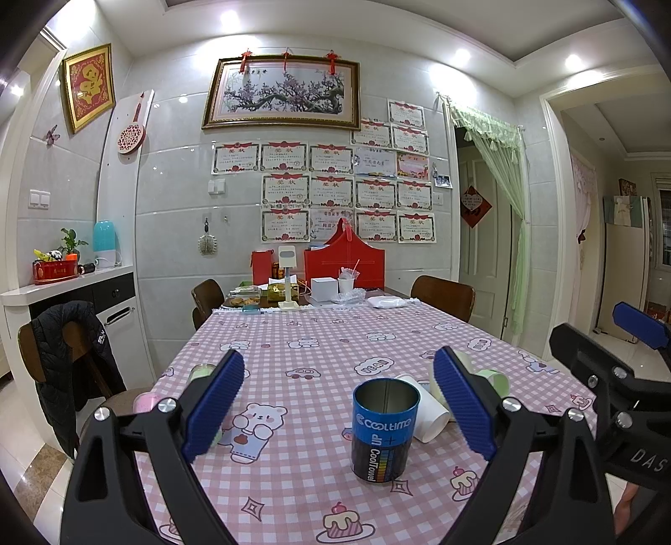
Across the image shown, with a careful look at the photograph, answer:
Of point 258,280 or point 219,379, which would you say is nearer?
point 219,379

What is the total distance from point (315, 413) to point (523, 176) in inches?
96.05

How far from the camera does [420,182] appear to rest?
5.076ft

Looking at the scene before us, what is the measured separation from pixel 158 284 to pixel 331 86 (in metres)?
1.63

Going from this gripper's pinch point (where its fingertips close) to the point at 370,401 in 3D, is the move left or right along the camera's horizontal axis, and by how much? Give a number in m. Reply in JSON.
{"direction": "right", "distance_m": 0.036}

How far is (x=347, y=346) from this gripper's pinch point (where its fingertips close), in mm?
505

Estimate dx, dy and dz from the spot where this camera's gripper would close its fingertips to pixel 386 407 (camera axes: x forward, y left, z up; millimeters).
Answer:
(134, -55, -109)

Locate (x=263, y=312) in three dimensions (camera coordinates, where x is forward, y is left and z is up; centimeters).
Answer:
(89.3, 26.3, -11.5)

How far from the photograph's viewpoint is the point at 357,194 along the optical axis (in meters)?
1.47

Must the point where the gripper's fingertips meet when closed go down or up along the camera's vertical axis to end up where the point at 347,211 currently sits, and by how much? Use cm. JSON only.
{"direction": "up", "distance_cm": 43.4}

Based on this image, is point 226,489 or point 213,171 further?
point 213,171

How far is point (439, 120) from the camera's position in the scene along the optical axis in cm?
151.4

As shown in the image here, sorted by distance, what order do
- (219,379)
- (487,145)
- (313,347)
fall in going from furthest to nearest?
1. (487,145)
2. (313,347)
3. (219,379)

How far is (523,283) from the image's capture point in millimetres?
1881

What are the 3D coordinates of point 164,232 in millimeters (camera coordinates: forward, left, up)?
(1251, 1012, 277)

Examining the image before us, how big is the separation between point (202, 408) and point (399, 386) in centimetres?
22.5

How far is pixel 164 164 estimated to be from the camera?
1.18 meters

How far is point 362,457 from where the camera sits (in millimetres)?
217

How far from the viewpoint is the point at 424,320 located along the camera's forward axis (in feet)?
2.66

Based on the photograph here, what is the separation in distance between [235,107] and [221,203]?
0.61 metres

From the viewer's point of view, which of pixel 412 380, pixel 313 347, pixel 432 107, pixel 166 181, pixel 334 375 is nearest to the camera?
pixel 412 380

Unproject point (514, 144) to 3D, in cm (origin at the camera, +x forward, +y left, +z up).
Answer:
(165.0, -155.9, 120.2)

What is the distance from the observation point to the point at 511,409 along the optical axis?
64 millimetres

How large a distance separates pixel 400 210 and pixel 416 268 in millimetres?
387

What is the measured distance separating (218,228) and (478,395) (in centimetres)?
148.1

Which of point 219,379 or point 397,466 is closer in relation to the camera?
point 219,379

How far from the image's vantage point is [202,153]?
1231mm
